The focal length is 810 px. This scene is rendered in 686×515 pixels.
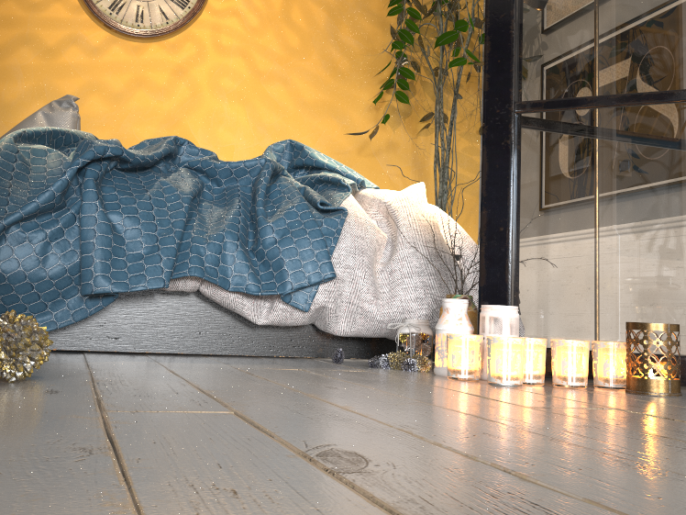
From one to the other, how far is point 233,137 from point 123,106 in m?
0.61

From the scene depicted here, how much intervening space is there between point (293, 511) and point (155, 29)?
13.8ft

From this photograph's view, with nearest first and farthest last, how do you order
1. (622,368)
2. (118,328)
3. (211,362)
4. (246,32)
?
(622,368)
(211,362)
(118,328)
(246,32)

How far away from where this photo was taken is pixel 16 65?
13.7ft

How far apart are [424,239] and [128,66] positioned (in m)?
2.60

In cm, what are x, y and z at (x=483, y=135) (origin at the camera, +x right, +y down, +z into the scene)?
(35, -31, 201)

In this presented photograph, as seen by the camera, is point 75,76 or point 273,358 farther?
point 75,76

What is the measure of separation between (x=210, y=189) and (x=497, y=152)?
0.90 meters

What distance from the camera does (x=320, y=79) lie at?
185 inches

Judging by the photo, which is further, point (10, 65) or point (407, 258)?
point (10, 65)

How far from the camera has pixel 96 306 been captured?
2069mm

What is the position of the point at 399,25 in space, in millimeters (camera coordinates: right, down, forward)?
(312, -1282, 4388)

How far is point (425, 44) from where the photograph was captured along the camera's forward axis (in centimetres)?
492

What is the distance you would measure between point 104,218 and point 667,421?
1.43m

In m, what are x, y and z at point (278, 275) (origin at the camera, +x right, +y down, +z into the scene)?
(-0.17, 0.05, 2.17)

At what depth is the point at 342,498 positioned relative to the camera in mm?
576

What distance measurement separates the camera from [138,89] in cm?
436

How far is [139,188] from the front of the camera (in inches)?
87.4

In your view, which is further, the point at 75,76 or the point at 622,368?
the point at 75,76

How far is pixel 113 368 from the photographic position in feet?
5.47

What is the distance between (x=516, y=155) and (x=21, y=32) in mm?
3177

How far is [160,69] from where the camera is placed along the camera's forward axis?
14.4ft

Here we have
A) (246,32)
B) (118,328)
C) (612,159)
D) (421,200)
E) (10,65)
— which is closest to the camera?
(612,159)
